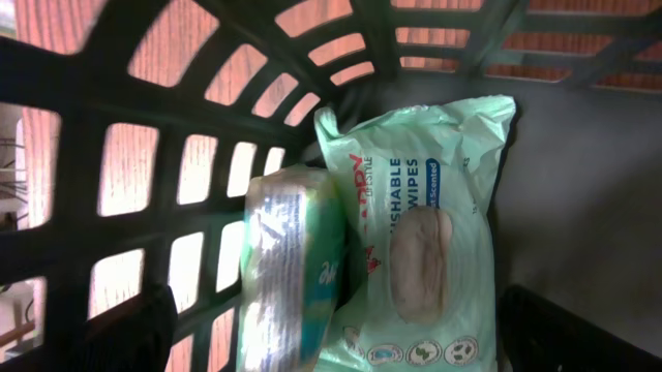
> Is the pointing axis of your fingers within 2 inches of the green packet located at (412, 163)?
Yes.
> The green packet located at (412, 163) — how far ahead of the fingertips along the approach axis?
0.041 metres.
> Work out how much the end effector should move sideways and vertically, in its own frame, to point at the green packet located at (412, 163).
Right: 0.029 metres and up: 0.026 metres.
